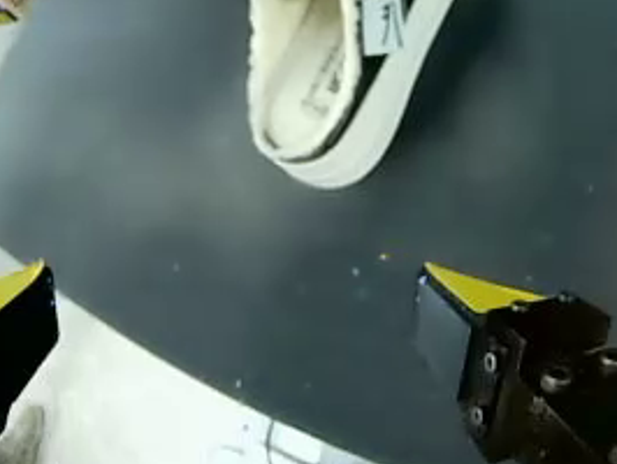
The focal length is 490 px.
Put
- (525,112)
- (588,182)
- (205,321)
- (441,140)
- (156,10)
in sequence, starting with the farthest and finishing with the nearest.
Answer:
(156,10) > (205,321) > (441,140) > (525,112) > (588,182)

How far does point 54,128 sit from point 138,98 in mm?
132

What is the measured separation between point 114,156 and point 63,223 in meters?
0.08

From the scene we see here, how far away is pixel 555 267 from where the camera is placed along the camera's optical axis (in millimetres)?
232

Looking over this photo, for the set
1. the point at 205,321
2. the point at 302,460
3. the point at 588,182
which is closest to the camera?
the point at 588,182

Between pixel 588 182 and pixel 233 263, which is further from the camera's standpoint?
pixel 233 263

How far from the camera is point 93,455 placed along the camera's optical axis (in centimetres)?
126.8

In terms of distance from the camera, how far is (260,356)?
0.30 m

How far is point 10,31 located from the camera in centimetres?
125.7

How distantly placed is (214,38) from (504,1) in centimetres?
24.5

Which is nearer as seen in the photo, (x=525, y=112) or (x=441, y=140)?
(x=525, y=112)

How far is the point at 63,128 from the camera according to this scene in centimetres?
46.5

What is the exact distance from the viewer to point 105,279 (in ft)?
1.23

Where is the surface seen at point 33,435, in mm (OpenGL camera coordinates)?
(-863, -750, -1378)

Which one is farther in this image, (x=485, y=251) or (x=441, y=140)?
(x=441, y=140)

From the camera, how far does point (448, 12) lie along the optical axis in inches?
11.67

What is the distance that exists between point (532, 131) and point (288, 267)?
0.542 feet

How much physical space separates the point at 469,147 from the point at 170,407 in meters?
1.14

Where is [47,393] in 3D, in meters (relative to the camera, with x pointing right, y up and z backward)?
(-0.828, -0.595, -1.428)

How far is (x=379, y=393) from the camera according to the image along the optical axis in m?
0.26

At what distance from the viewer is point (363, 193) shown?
0.29m

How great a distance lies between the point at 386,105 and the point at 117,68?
31.2 centimetres

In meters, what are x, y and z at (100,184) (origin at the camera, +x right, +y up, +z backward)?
(-0.184, 0.037, -0.408)
